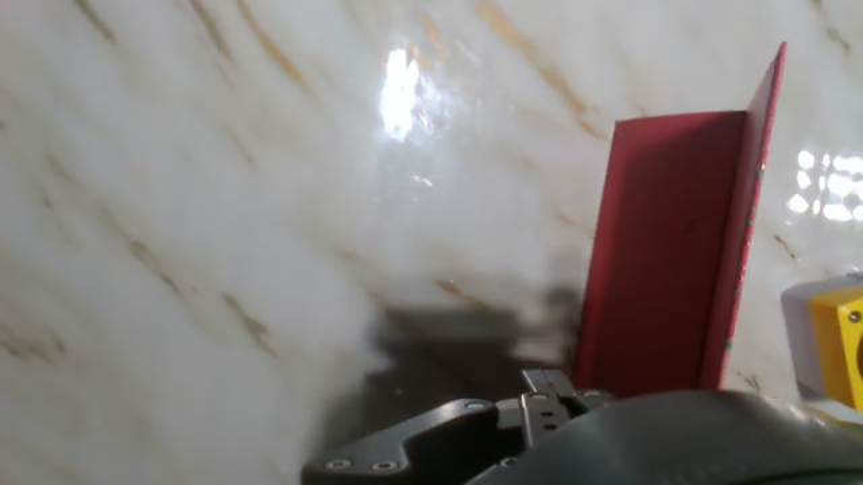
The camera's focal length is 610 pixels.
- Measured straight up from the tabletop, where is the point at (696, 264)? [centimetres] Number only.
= 8.6
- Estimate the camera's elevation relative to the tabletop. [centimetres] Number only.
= 42.0
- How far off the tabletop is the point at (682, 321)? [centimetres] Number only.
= 8.5
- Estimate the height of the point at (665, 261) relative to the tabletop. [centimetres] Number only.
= 6.5
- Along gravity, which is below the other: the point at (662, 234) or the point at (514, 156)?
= point at (514, 156)
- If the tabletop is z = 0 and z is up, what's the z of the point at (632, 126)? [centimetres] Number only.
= 1.7
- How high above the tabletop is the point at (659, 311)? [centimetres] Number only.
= 6.7
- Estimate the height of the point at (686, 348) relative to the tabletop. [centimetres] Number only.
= 9.0
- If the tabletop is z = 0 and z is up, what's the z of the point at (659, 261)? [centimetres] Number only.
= 6.0
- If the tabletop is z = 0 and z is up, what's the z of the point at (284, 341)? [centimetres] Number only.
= 0.0
